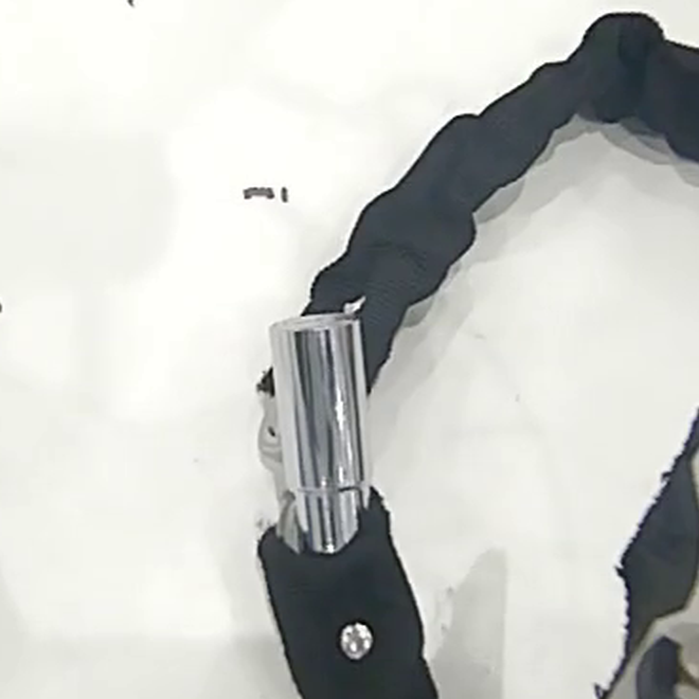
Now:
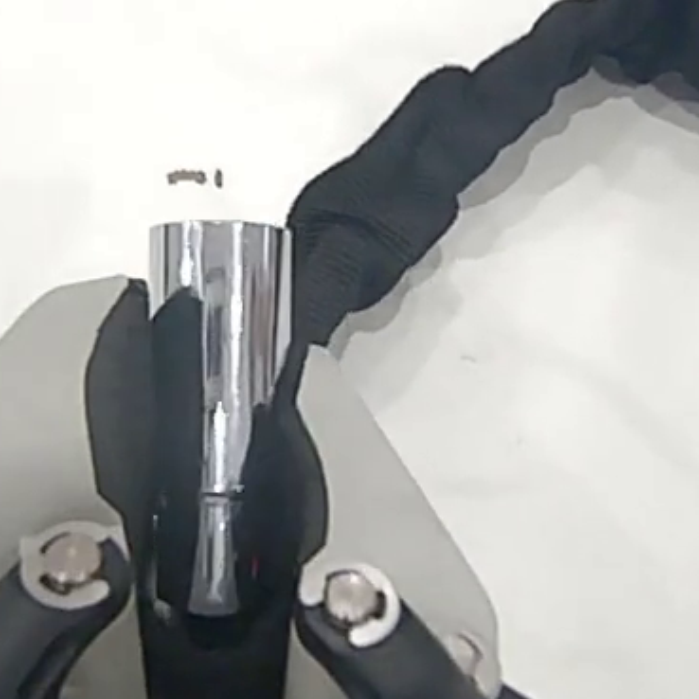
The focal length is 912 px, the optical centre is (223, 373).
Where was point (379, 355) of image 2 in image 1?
[418, 340]
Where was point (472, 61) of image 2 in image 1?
[480, 106]
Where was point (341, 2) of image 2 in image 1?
[374, 48]
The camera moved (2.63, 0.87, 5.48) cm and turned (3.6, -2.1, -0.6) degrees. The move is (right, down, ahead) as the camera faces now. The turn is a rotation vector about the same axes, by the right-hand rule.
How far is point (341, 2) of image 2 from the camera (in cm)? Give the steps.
Same point in image 1: (374, 48)
Lens distortion: small
Without the rotation = (374, 48) rotated by (-3.6, 2.1, 0.6) degrees = (408, 111)
Shift in y = 111 − 2 = 109 px
Pixels from centre = 111 − 373 = -262 px
Depth = (focal length × move down − pixels from centre × move ahead) / shift = (912 × 0.87 − (-262) × 5.48) / 109 = (793.44 − (-1435.76)) / 109 = 2229.2 / 109 = 20.5 cm
